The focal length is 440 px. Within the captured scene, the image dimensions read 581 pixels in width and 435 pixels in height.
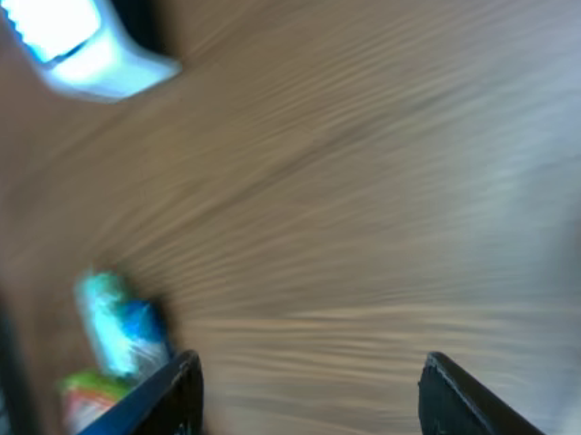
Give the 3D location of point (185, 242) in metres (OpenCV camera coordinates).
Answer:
(-0.094, 0.023, 0.401)

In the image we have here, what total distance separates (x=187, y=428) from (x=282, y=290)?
0.823 feet

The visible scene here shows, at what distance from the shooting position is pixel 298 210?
1.027 ft

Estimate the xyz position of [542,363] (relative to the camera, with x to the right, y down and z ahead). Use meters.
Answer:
(0.134, 0.078, 0.228)

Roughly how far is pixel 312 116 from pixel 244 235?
0.373ft

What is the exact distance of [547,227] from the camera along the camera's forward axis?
0.706ft

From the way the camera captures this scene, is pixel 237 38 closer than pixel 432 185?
No

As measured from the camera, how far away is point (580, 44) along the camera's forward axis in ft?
0.634

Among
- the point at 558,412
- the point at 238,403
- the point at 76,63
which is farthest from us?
the point at 238,403

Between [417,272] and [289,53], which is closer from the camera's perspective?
[417,272]

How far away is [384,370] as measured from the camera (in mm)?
292

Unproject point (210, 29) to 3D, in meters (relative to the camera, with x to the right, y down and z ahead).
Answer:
(-0.060, -0.143, 0.335)

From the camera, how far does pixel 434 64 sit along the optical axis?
0.236 metres

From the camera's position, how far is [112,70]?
344 millimetres

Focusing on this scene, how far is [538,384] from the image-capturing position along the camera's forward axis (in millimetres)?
231

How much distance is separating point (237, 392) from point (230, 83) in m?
0.263

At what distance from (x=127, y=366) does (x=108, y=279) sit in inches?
3.53

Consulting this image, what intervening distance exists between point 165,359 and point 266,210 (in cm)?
19.1

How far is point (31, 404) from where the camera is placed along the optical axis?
72.8 cm

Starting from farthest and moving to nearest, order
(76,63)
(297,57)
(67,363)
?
(67,363) → (76,63) → (297,57)

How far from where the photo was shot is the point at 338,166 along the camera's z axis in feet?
0.937

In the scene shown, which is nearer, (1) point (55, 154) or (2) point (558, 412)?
(2) point (558, 412)

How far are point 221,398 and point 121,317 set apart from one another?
0.124 metres
